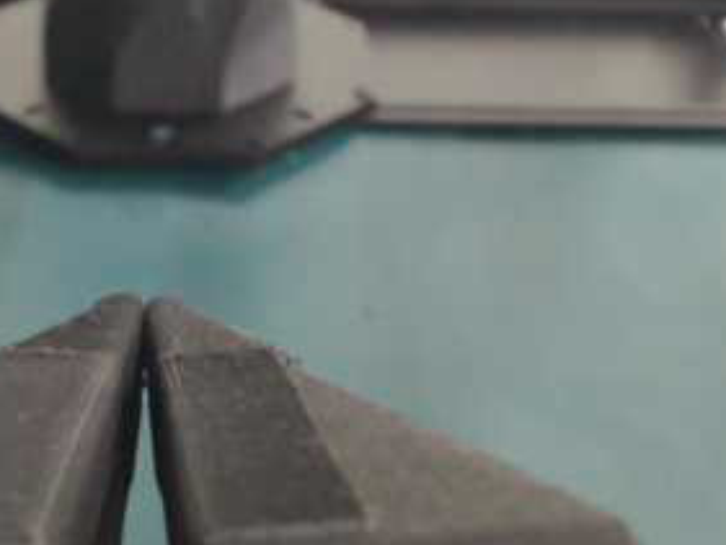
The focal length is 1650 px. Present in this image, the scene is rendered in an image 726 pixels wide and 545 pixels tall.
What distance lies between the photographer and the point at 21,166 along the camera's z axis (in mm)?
751

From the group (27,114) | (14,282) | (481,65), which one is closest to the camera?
(14,282)

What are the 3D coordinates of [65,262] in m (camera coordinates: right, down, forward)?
(-0.125, -0.004, 0.686)

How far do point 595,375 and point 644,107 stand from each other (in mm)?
233

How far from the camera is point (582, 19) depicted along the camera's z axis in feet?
3.07

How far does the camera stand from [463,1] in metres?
0.94

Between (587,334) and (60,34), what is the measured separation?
0.29 metres

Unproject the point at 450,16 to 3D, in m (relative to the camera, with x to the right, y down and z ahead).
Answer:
(0.049, -0.143, 0.925)

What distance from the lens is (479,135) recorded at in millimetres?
810

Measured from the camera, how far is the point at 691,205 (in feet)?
2.52

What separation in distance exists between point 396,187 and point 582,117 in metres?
0.12

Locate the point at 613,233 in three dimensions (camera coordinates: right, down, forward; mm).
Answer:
(110, -17, 741)

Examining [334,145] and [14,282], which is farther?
[334,145]

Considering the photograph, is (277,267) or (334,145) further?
(334,145)

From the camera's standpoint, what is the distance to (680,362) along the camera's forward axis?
66.1 centimetres

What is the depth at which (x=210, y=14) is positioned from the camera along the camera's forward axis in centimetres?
75.9

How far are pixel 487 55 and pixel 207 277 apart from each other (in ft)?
0.88

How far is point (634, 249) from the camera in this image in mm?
731

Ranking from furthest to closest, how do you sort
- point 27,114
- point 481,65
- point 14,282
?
1. point 481,65
2. point 27,114
3. point 14,282

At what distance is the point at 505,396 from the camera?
0.63 metres

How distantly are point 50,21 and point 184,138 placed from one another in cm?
9.2

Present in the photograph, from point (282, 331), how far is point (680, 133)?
10.57 inches

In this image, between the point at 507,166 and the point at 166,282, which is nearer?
the point at 166,282
